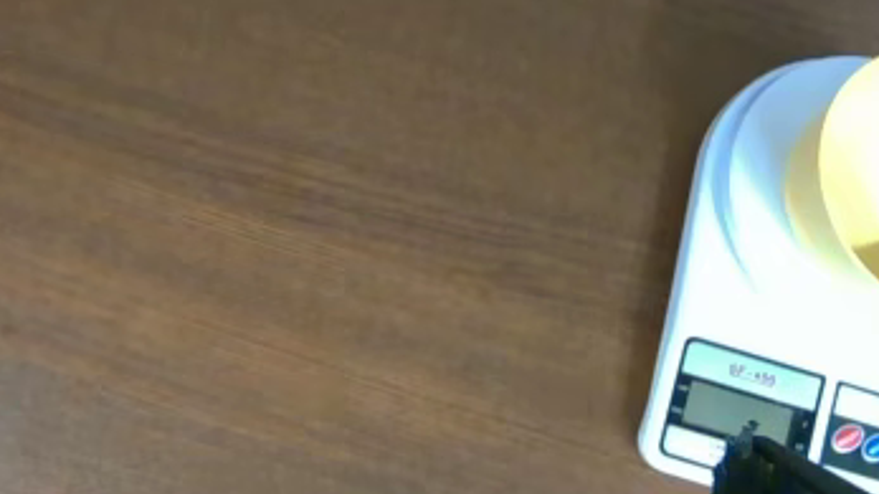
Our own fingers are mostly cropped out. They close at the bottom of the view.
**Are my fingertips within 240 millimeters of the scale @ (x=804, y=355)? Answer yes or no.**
No.

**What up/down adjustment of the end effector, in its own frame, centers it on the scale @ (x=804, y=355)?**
Down: 166 millimeters.

